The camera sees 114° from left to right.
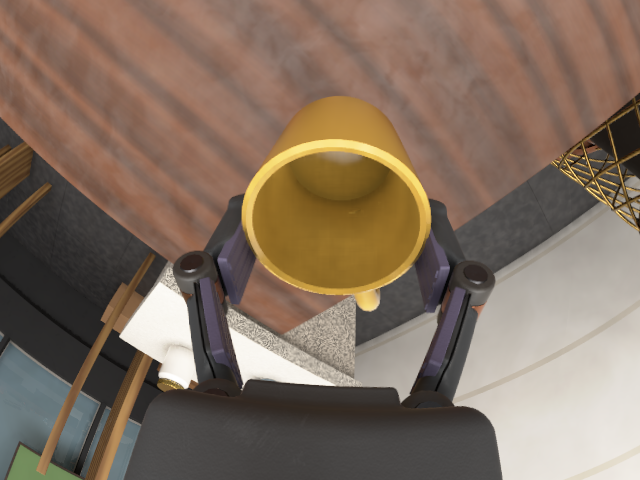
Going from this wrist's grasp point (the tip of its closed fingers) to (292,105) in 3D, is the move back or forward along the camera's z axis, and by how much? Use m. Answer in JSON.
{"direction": "forward", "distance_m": 0.169}

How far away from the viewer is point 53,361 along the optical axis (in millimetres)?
1514

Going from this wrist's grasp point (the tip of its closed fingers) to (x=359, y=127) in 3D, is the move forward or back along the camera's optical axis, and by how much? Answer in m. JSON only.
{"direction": "back", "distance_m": 0.028}

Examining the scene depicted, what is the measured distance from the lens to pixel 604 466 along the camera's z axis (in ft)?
1.812

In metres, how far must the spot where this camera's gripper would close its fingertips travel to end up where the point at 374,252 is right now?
0.022

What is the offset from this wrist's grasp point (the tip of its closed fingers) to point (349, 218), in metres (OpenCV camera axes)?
(0.009, -0.008, 0.037)

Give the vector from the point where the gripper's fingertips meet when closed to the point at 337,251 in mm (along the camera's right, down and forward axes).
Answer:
(2, 9, 18)

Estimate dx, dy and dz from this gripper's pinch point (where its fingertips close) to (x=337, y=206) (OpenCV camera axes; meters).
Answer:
(0.003, -0.015, 0.048)

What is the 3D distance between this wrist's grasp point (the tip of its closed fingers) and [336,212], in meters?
0.045

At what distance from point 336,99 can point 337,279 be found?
8.5cm

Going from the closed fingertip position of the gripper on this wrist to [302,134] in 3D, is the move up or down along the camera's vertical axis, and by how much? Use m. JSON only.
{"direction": "up", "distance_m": 0.032}

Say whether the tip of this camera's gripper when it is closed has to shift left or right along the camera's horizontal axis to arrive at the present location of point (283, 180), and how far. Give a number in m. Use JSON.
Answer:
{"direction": "left", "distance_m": 0.026}

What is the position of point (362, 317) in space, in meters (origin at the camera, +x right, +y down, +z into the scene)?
(0.238, 0.435, 1.753)

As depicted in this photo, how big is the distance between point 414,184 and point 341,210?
0.268 feet

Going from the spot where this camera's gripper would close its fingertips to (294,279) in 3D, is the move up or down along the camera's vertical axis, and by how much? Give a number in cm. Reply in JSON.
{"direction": "down", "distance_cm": 2.0}

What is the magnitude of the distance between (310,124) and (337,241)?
6.4 cm

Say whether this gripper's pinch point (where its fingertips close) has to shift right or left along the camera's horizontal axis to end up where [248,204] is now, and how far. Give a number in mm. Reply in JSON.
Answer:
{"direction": "left", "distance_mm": 32}

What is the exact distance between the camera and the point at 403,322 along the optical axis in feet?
5.766

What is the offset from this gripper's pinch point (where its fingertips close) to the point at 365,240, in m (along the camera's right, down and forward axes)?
(0.015, 0.004, 0.019)

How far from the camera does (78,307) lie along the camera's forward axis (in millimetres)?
1898
